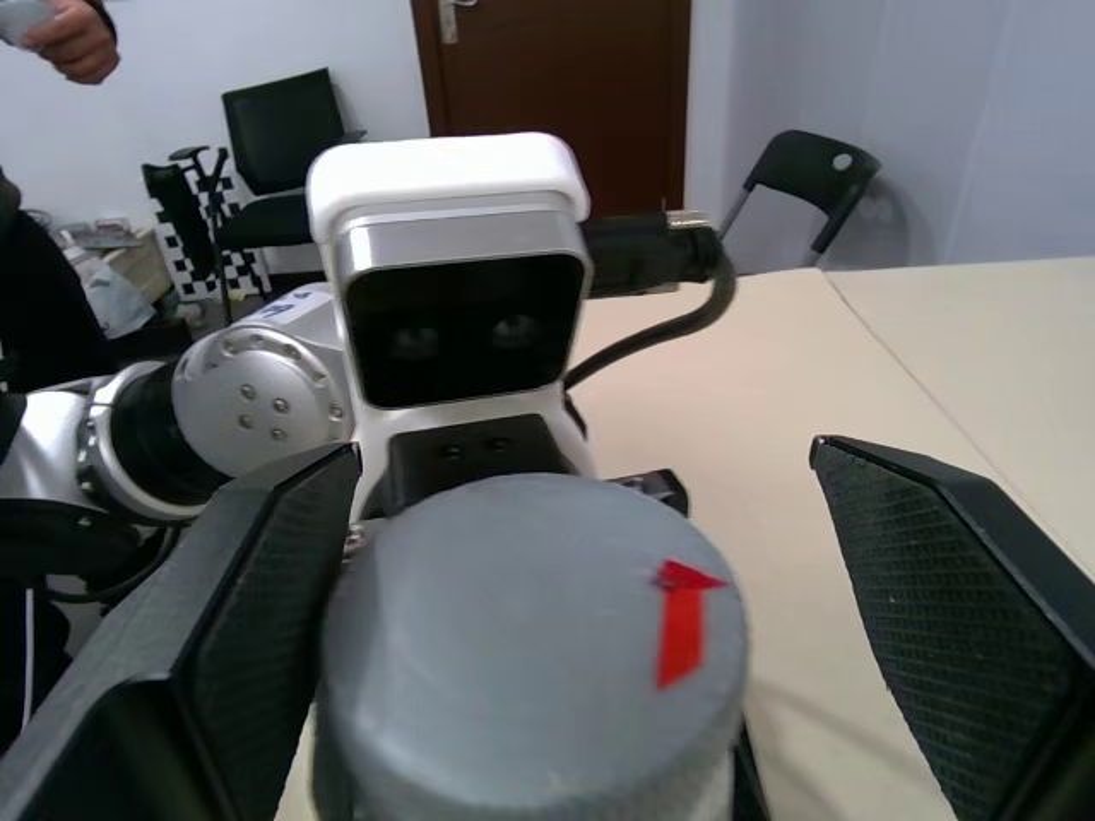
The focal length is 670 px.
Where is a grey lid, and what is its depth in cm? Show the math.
Position in the image: (491, 640)
Edges: (324, 648), (745, 648)
Apparent size = 745 − 324 = 421 px
Physical size ≈ 4.8 cm
Depth = focal length × physical size ÷ apparent size = 670 × 4.8 ÷ 421 = 7.6 cm
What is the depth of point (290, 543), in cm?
7.2
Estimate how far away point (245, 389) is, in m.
0.227
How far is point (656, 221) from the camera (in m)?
0.142
